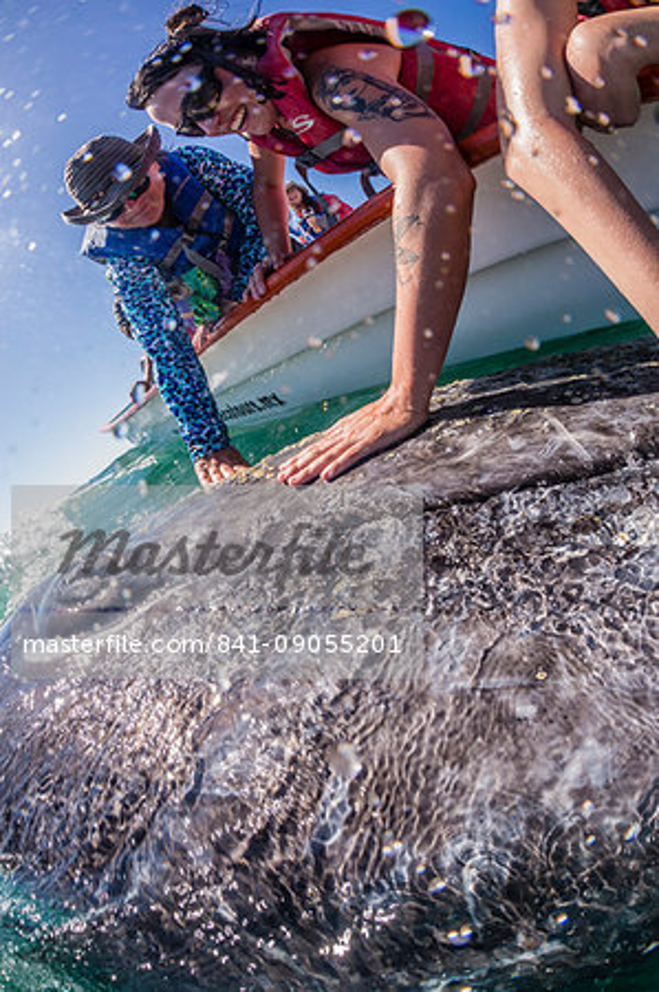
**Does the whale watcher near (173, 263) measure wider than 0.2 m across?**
Yes

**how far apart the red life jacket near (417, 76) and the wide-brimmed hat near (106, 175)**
Roughly 0.78 m

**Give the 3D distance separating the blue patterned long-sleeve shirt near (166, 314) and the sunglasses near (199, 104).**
Roughly 0.57 m

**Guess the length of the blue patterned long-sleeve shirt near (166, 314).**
Roughly 0.73 m

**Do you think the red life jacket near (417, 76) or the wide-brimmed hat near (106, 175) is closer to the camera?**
The red life jacket

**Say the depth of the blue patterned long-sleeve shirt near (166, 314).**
Roughly 2.02 m

